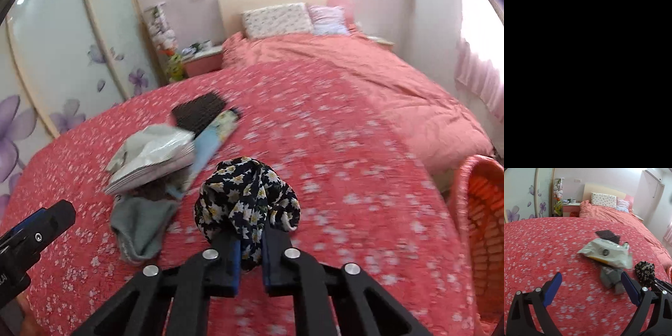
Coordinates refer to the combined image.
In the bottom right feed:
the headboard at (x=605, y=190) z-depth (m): 1.583
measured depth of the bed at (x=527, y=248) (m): 0.205
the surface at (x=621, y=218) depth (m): 1.346
